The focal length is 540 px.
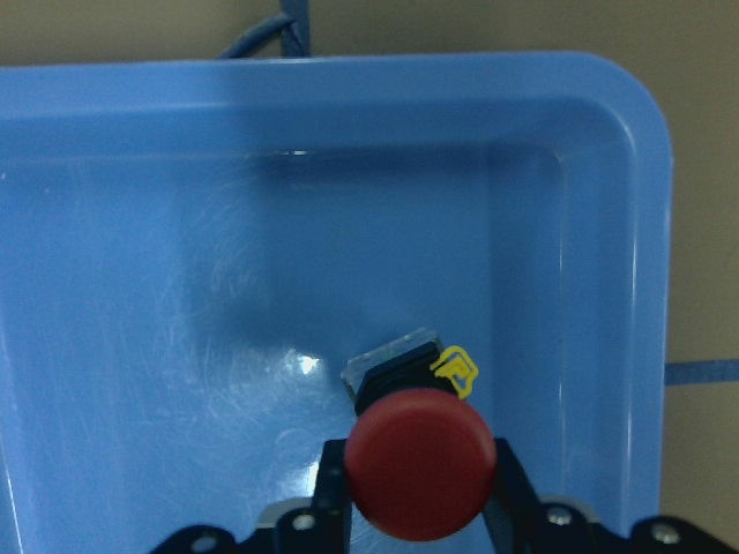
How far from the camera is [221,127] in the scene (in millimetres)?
172

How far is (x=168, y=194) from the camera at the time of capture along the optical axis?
189 millimetres

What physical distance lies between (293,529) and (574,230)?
0.478 feet

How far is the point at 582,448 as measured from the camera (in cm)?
21.4

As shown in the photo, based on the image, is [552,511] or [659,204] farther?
[659,204]

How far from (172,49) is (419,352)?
0.445ft

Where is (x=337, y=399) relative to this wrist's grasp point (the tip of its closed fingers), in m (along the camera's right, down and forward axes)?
(-0.026, -0.011, 0.047)

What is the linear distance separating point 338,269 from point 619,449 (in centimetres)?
12.4

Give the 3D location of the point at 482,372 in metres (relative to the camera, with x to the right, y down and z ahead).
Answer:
(0.043, 0.037, 0.211)

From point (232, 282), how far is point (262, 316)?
17 mm

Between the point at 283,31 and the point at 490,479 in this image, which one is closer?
the point at 490,479

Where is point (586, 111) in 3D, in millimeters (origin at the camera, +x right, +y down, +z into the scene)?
(69, -55, 174)

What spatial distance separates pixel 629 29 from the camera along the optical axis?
0.200 metres

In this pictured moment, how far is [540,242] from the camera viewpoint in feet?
0.669

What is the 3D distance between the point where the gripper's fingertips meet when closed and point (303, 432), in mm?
62

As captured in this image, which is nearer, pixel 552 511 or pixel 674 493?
pixel 552 511

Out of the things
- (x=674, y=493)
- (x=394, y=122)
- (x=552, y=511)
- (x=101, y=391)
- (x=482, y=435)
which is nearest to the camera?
(x=552, y=511)

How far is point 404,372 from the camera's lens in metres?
0.182

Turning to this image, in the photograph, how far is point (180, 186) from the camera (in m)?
0.189

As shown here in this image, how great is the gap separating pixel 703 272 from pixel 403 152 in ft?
0.441

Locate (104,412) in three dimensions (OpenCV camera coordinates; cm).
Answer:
(-10.0, 5.0, 20.0)

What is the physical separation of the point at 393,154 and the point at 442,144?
0.060ft

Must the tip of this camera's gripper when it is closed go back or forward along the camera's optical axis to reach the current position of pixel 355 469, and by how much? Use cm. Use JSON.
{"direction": "back", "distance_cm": 2.5}

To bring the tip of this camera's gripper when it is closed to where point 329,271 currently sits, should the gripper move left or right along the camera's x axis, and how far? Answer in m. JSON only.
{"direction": "left", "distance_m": 0.028}

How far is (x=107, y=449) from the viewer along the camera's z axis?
202 mm

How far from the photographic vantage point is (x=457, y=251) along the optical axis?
201 mm

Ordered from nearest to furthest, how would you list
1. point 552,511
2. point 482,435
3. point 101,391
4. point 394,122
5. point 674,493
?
point 552,511 → point 482,435 → point 394,122 → point 101,391 → point 674,493
